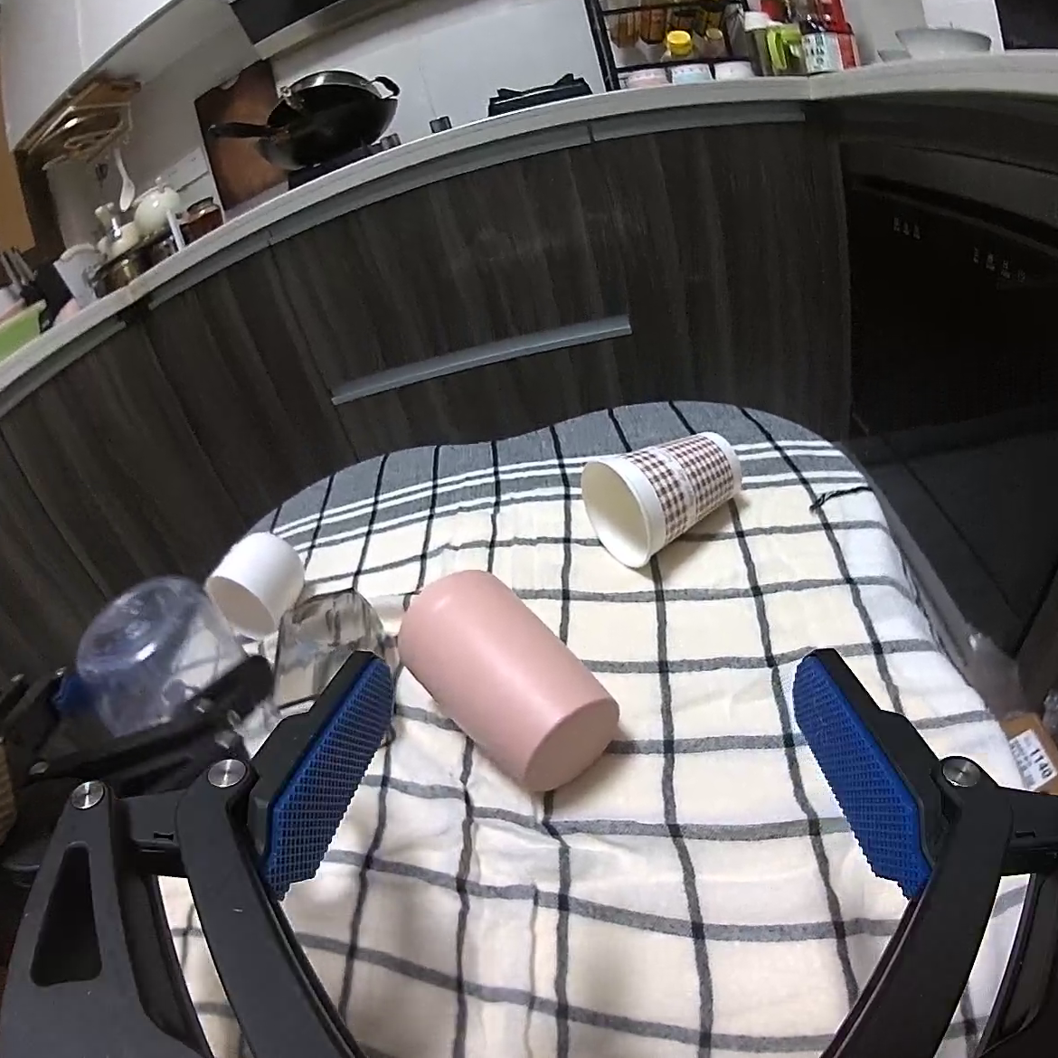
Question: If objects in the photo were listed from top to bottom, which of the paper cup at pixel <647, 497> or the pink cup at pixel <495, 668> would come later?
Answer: The pink cup

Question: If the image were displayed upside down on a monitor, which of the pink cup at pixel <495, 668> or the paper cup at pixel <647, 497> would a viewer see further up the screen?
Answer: The pink cup

